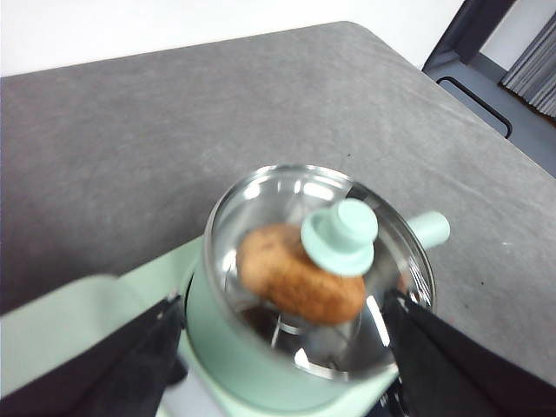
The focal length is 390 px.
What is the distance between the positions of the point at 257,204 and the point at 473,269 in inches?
14.43

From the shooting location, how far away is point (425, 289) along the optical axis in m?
0.27

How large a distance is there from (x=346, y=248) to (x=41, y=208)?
11.71 inches

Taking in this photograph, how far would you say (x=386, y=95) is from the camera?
71.7 centimetres

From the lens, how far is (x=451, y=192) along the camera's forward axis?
60.2 cm

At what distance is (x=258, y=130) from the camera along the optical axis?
54.1 cm

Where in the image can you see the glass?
[261,195]

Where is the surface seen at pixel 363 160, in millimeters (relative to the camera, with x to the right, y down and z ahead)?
(116, -72, 580)

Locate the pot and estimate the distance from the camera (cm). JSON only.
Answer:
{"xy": [286, 302], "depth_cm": 24.4}

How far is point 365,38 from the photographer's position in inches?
32.95

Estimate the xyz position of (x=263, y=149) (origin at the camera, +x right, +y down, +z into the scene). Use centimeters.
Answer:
(-2.7, -7.8, 52.1)

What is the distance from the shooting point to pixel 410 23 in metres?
1.10

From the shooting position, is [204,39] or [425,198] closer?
[425,198]

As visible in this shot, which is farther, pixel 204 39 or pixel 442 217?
pixel 204 39

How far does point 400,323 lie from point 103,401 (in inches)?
2.83

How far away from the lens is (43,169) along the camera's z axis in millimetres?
394

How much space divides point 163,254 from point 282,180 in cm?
16.4

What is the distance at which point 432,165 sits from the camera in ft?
2.06

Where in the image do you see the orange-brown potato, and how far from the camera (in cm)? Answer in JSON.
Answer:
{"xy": [295, 274], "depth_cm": 24.9}

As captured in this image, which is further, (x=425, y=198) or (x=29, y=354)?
(x=425, y=198)
